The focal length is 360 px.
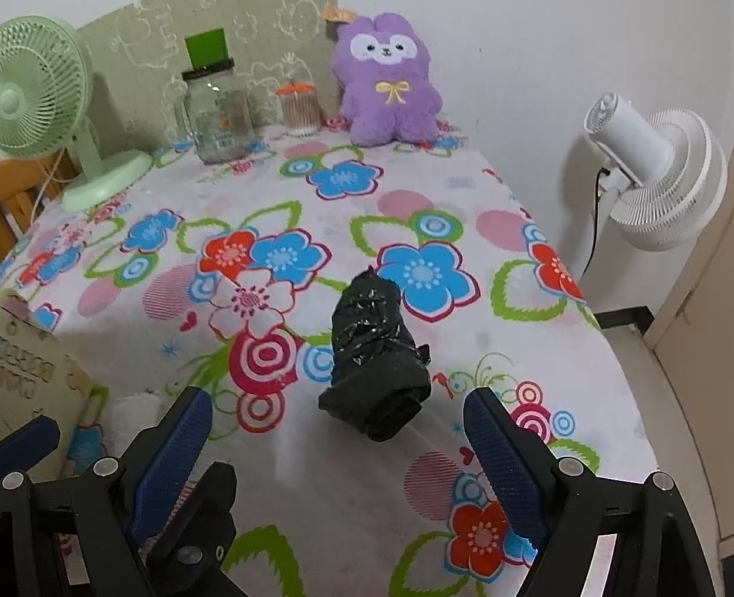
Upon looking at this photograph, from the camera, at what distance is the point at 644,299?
3.236 feet

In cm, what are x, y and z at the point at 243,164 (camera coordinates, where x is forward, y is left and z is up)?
(42.7, 15.8, 17.5)

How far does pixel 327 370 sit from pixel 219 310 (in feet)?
0.321

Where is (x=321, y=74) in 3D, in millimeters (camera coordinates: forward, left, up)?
(486, 65, 352)

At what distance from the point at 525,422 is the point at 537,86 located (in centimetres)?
59.6

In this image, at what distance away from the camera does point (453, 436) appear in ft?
0.583

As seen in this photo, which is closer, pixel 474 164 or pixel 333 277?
pixel 333 277

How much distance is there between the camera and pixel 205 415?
0.103m

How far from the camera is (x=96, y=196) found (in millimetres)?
399

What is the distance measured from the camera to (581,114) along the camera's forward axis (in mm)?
546

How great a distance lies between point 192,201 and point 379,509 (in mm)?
364

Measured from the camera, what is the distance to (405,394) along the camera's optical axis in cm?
15.3

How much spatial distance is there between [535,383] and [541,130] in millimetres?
576

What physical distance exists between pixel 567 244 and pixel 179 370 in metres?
0.859

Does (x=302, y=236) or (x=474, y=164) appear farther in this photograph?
(x=474, y=164)

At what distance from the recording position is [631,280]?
0.914 m

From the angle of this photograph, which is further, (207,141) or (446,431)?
(207,141)

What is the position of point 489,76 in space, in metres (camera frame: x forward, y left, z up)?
(0.501, -0.214, 0.371)

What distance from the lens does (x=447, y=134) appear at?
46.1 centimetres

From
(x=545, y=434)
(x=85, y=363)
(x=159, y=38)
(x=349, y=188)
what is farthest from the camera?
(x=159, y=38)

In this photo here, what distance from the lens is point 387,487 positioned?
0.160 m

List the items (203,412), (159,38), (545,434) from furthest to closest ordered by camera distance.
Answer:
1. (159,38)
2. (545,434)
3. (203,412)

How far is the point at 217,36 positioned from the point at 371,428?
1.481ft
